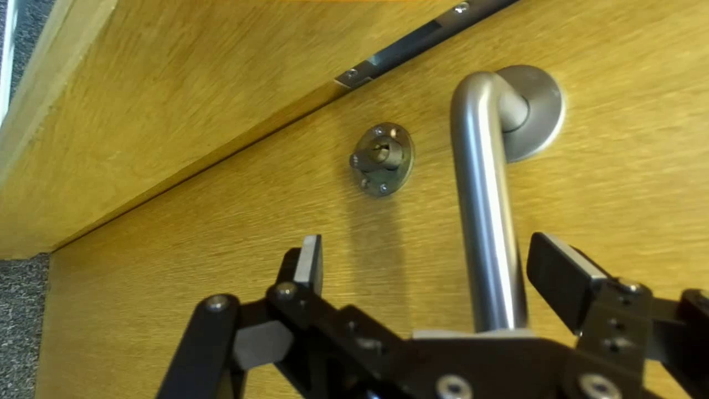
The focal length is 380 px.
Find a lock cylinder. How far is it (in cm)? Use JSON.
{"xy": [383, 157], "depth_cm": 22.3}
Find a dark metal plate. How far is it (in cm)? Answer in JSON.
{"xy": [405, 50], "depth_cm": 21.5}
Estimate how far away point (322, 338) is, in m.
0.090
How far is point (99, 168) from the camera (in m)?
0.339
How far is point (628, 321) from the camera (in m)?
0.091
